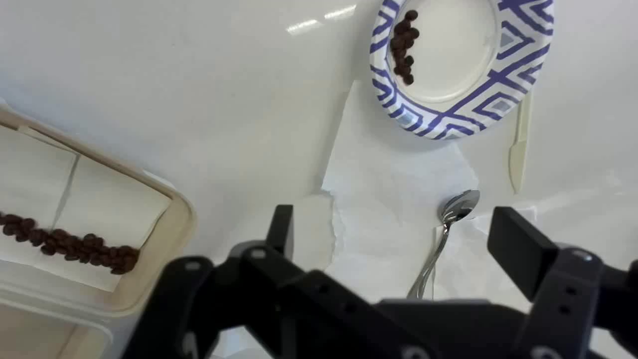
Compute the depth of the spot at pixel [498, 223] in camera coordinates. [inches]

6.0 inches

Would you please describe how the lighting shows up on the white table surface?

The lighting is bright enough to see the scene clearly, with some shiny reflections on the table surface.

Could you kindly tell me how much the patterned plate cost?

I'm sorry, but the photo can't show what the plate cost.

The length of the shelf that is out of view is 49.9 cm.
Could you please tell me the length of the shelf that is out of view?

49.9 cm

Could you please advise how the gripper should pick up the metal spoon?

Grasp it gently by the handle.

For the metal spoon located at [456, 207] and the spot at pixel [24, 164], which is farther from the camera?

The metal spoon located at [456, 207]

